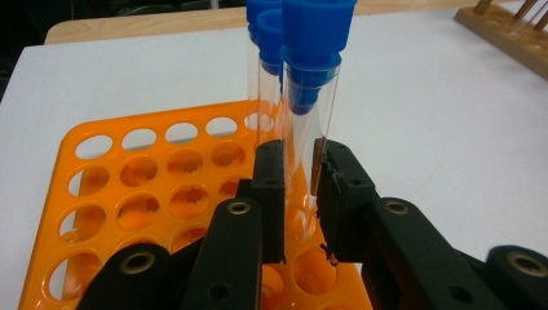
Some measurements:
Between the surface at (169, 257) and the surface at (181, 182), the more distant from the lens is the surface at (181, 182).
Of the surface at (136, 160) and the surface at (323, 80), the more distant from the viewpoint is the surface at (136, 160).
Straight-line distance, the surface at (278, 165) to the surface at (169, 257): 4 centimeters.
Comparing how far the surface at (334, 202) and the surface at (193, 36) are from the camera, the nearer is the surface at (334, 202).
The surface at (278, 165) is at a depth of 9 centimeters.
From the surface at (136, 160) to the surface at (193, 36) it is 22 centimeters.
